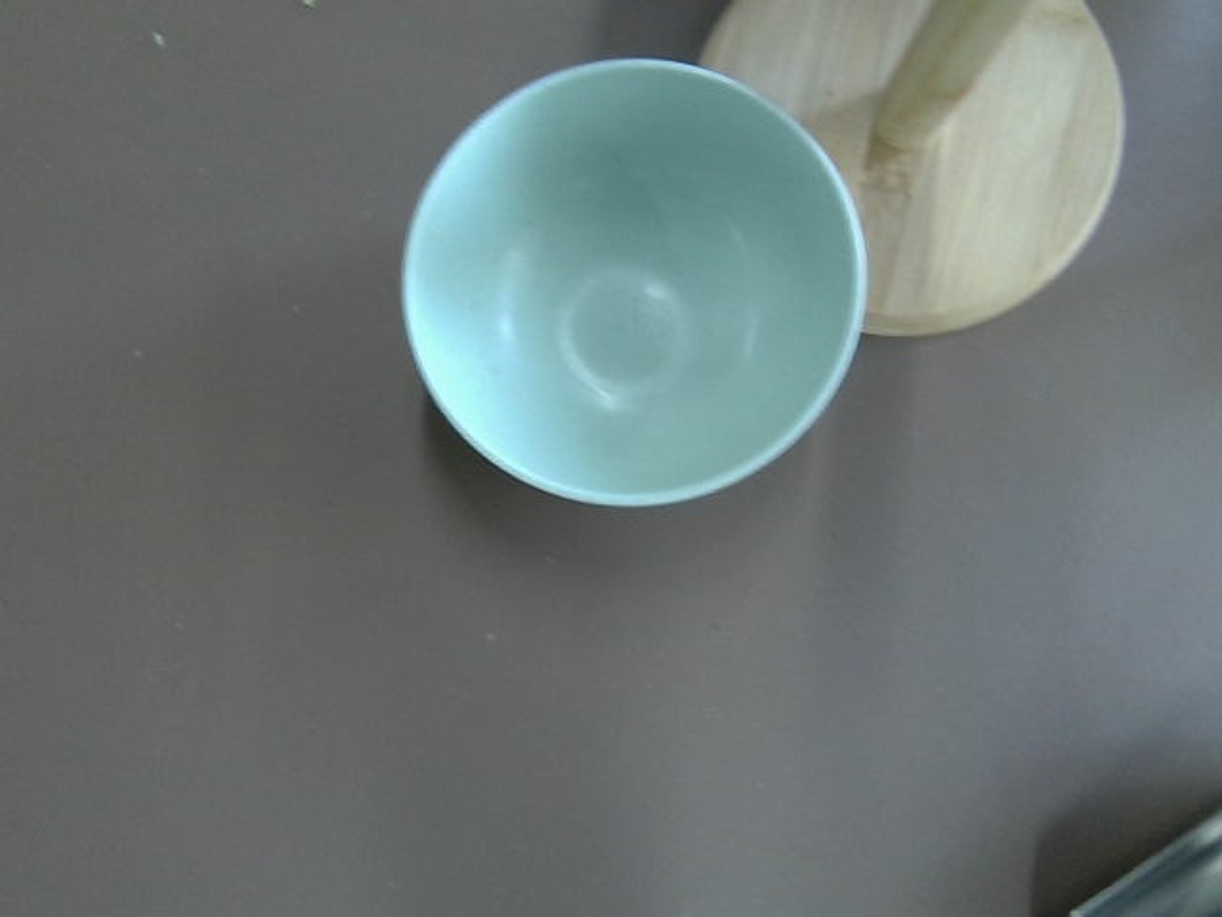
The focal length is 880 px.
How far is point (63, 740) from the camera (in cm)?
30.9
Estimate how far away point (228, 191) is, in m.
0.324
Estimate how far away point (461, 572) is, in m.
0.310
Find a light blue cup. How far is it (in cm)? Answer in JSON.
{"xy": [634, 266], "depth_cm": 31.2}
